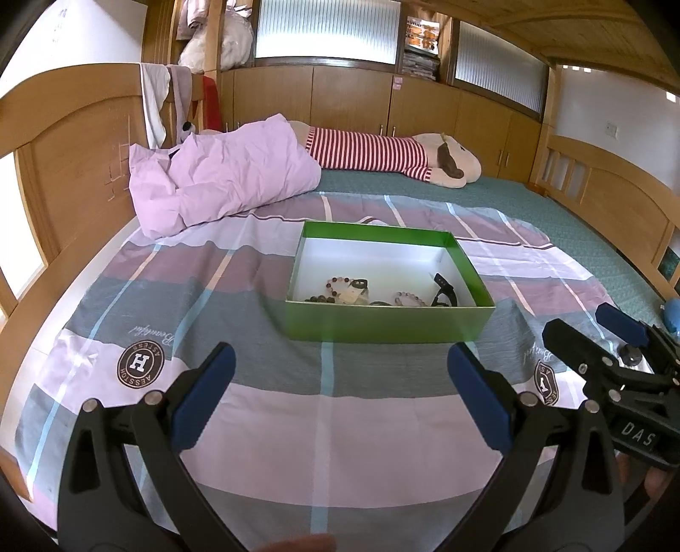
Query: Distance of the spot at pixel (x=235, y=326) from the lens (centimeters)? A rough figure will do. Leave out the unit.
Result: 33
Query: Judging by depth only, is the spot at pixel (x=242, y=139) nearer to the viewer than the spot at pixel (x=403, y=240)? Yes or no?
Result: No.
Query: Depth ordering question: the spot at pixel (x=480, y=214) in front of the spot at pixel (x=186, y=252) relative to the camera? Yes or no?
Result: No.
Query: camera to the spot at pixel (x=263, y=463) distance pls
In centimeters, please. A rough figure will do. Leave out the unit.
Result: 19
Query: Along the viewing direction, how far away is the spot at pixel (x=241, y=325) (centimeters)? A rough figure will do. Leave out the unit.
Result: 34
Query: I'm wondering how far the spot at pixel (x=186, y=252) is from the spot at pixel (x=241, y=325). In centimeters, please. A rough figure will do. Leave out the unit.
Result: 24
